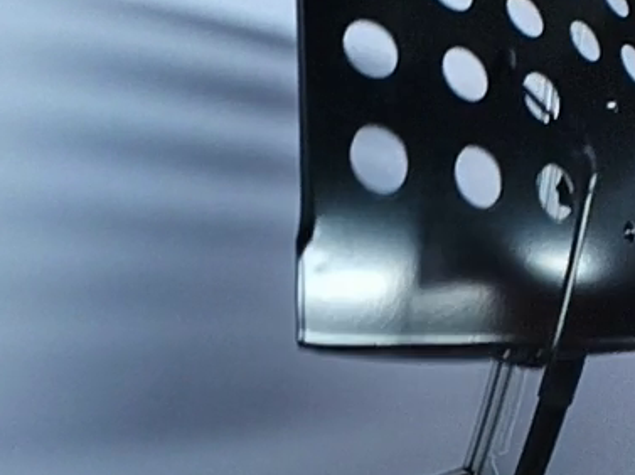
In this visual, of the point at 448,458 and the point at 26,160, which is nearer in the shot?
the point at 26,160

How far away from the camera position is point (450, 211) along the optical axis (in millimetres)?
195

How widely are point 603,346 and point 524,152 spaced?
0.088m

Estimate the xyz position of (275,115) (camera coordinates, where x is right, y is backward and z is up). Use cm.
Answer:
(-4.7, -63.5, 13.9)

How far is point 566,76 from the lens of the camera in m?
0.242

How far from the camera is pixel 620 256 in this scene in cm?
23.4

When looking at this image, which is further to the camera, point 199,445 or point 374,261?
point 199,445

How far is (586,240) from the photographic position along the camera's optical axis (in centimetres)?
22.5

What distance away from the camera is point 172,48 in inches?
21.71

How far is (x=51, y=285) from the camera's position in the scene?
518 millimetres

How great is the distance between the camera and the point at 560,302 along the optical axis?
21.1 centimetres

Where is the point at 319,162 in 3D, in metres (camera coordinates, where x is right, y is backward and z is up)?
(0.001, -0.177, 0.023)

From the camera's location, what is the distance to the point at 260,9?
601mm

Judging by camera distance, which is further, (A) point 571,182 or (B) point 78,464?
(B) point 78,464

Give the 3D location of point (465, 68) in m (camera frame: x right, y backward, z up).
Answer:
(0.059, -0.213, 0.067)

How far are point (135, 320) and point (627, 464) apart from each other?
2.515 ft

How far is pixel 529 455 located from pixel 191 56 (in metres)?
0.485

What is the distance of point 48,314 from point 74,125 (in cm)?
19.0

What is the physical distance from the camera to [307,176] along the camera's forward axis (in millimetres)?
175

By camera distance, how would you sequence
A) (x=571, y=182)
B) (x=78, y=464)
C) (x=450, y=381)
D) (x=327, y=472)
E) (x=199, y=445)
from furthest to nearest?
(x=450, y=381)
(x=327, y=472)
(x=199, y=445)
(x=78, y=464)
(x=571, y=182)

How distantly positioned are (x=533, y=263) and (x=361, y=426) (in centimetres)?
65.2

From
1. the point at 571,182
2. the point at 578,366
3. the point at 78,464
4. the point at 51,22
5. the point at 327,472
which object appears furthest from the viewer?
the point at 327,472

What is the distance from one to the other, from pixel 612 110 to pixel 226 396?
54.2 cm
